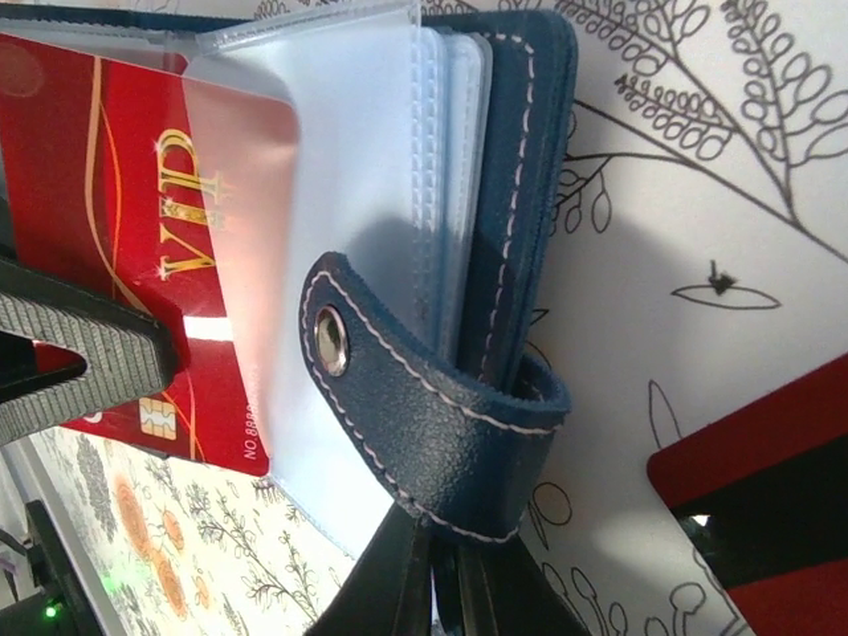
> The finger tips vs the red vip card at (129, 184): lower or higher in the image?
In the image, the finger tips appear lower than the red vip card at (129, 184).
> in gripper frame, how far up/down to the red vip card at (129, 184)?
Go 0.049 m up.
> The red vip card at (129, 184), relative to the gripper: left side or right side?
Confirmed: left.
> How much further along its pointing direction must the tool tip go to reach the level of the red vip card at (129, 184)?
Still 0.036 m.
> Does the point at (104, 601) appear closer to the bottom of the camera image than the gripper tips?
Yes.
